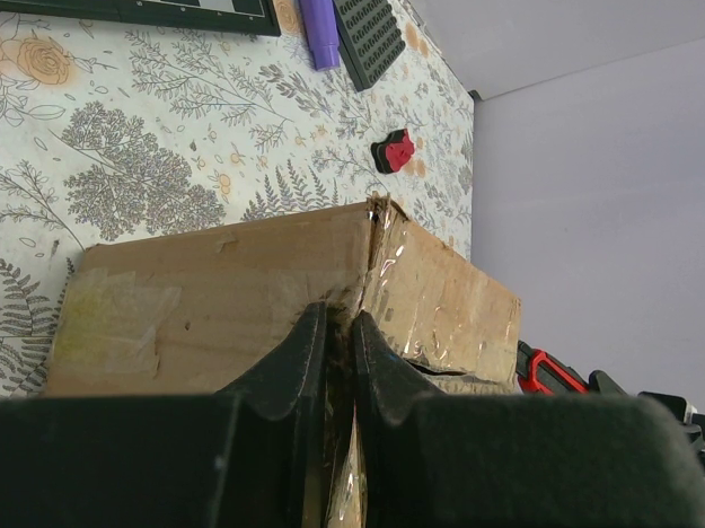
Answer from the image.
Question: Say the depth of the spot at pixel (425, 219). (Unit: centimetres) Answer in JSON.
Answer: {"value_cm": 66.7}

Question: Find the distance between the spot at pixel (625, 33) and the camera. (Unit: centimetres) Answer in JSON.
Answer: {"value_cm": 71.6}

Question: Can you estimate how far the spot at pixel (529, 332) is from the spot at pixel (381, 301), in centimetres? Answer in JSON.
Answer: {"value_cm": 69.1}

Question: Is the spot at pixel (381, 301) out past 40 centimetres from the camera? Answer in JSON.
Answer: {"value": false}

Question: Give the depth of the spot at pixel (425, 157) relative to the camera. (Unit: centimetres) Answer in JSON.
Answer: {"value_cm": 68.1}

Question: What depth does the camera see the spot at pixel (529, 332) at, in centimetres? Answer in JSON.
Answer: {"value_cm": 76.4}

